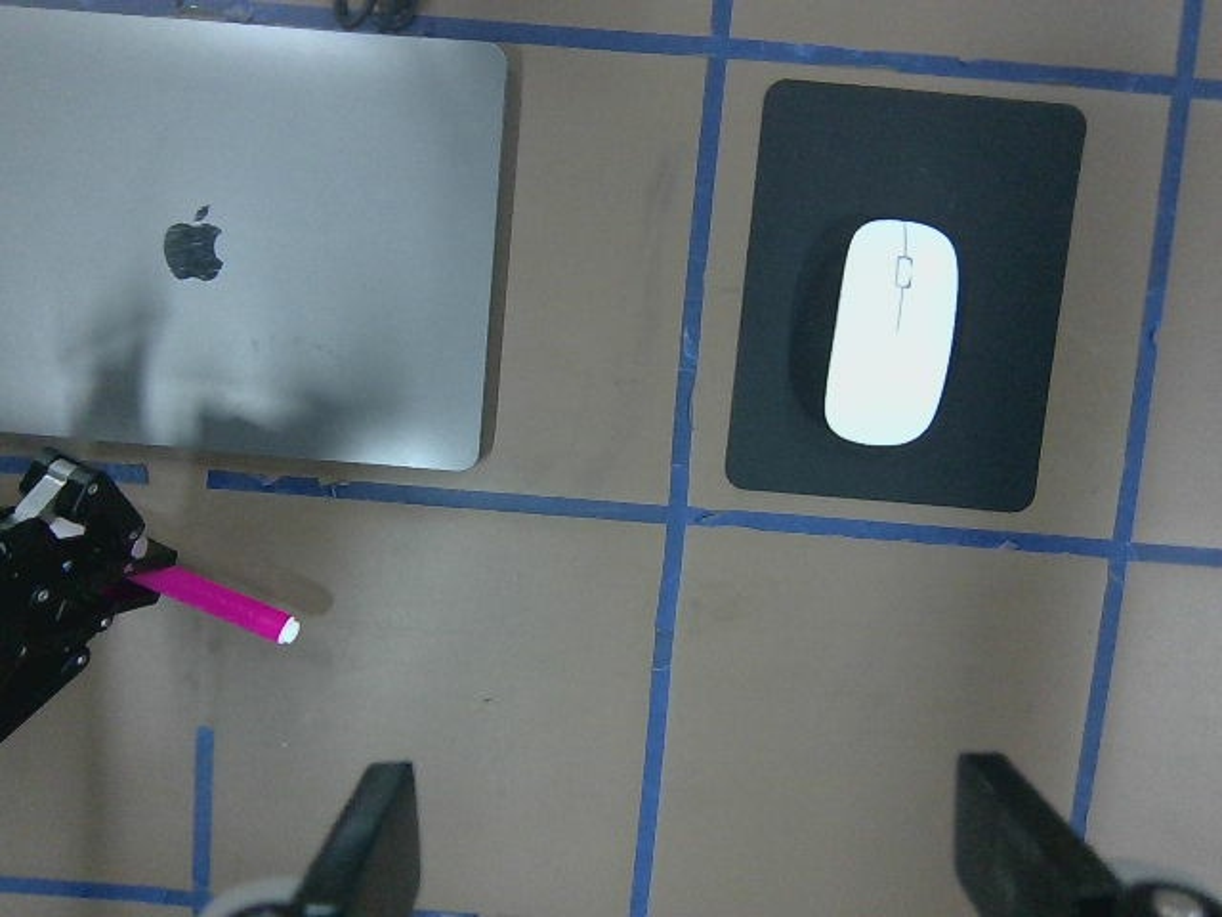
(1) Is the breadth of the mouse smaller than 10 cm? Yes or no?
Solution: yes
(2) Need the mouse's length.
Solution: 11.2 cm
